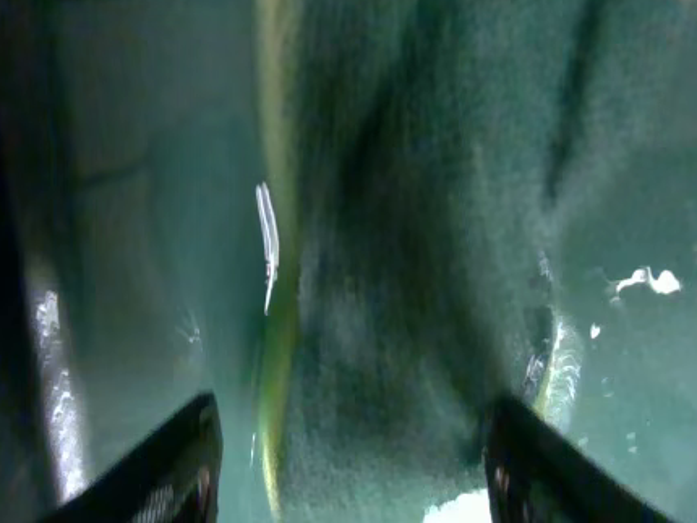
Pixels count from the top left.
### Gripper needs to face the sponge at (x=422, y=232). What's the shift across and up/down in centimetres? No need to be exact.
right: 1 cm, up: 3 cm

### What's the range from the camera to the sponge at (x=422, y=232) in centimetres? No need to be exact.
9 cm

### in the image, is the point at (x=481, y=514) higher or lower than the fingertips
lower

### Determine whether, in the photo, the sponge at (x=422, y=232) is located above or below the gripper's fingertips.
above

